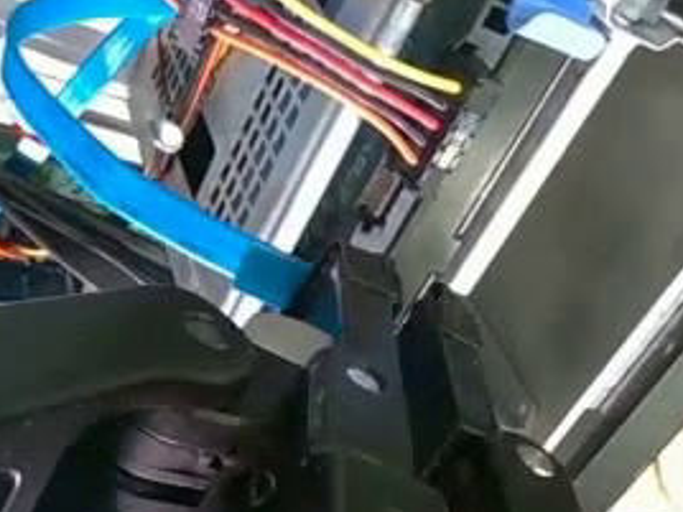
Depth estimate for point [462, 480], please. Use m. 0.12 m
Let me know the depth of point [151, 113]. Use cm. 29 cm
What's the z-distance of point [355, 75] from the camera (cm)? 18 cm
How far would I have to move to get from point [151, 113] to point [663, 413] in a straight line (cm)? 16 cm
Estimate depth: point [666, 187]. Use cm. 24 cm
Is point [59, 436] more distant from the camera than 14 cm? no
